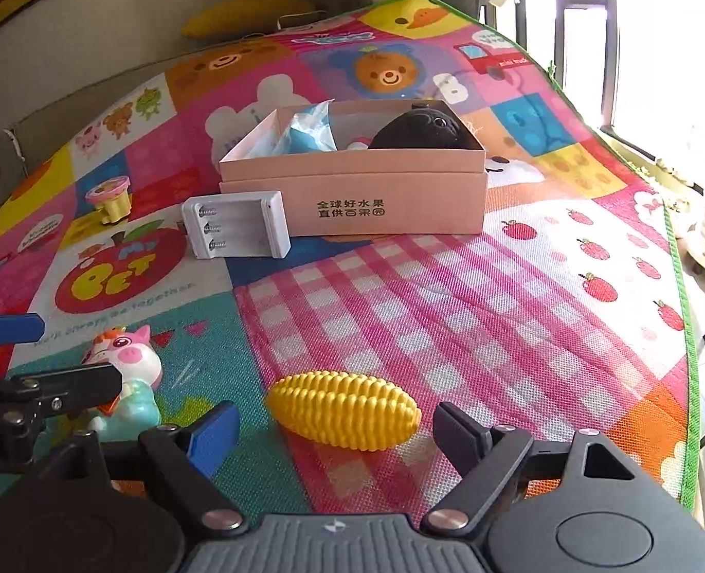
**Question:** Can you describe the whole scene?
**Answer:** A robot gripper reaches over a colorful patchwork mat printed with animals, strawberries and checks. A yellow corn toy lies between its jaws, with a small pink and teal animal figure to the left. Farther back are a white plastic holder, a small yellow and pink toy, and an open pink box with a few things inside.

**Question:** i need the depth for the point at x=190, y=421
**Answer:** About 16.7 cm.

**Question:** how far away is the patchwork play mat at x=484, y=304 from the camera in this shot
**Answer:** 22.0 cm from the camera.

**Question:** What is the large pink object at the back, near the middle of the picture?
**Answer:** An open pink box

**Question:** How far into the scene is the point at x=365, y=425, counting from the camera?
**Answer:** Depth: 12.4 cm.

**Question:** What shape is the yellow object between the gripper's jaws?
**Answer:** It is a rounded oblong that tapers toward its ends, with a bumpy surface.

